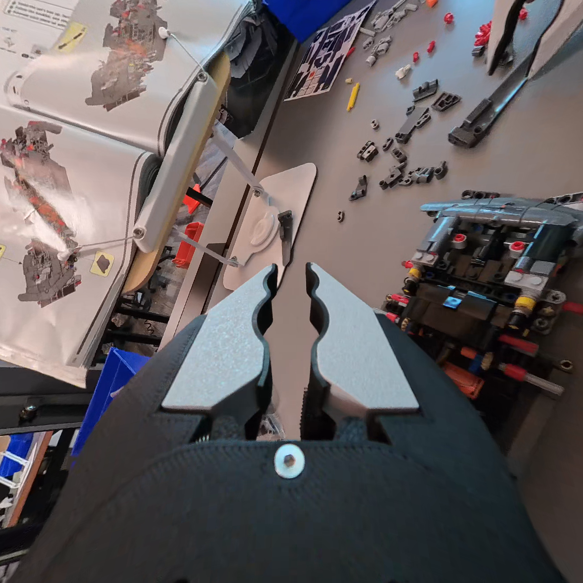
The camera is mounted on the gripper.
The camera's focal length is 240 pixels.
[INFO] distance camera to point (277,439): 273 millimetres.
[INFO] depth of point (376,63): 350 millimetres.
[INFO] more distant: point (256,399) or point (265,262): Point (265,262).
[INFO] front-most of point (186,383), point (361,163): Point (186,383).
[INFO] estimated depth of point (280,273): 355 millimetres.
